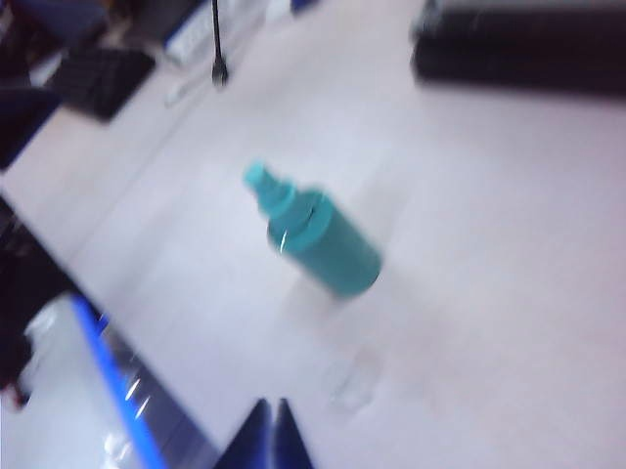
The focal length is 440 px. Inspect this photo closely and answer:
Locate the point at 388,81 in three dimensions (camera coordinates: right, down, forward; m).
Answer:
(0.066, -0.142, 0.418)

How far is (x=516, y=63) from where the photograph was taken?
1.032 ft

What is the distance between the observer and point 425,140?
354 millimetres

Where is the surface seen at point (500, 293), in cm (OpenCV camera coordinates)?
(10.6, 3.5, 26.0)

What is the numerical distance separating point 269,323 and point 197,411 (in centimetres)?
8.1

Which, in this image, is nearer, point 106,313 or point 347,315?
point 347,315

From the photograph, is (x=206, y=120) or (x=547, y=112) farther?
(x=206, y=120)

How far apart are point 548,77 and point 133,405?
1.295 feet

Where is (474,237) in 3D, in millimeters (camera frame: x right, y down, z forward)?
(101, 3, 287)

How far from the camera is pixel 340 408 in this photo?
0.892ft

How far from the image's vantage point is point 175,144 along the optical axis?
1.846 feet

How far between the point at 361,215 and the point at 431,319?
0.105m

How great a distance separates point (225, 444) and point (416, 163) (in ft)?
0.800

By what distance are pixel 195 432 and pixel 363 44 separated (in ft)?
1.307

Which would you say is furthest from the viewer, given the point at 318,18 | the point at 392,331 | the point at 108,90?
the point at 108,90

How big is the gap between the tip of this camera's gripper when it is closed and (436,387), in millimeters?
179

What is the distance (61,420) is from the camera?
389mm

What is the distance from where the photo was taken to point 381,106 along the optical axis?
40.4cm

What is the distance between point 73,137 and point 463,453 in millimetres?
774

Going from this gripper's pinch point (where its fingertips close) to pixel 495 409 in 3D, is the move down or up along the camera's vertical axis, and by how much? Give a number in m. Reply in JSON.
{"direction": "down", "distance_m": 0.054}

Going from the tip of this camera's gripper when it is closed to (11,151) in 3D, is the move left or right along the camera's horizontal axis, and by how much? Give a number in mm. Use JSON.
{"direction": "left", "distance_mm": 166}

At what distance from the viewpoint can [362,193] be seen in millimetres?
357

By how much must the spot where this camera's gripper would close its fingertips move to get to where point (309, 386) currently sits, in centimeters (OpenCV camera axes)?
(0.3, 6.3, 19.4)

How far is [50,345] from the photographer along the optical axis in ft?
1.505

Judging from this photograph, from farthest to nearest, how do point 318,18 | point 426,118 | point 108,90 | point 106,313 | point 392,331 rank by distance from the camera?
point 108,90 > point 318,18 > point 106,313 > point 426,118 > point 392,331

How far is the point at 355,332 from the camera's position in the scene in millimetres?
293
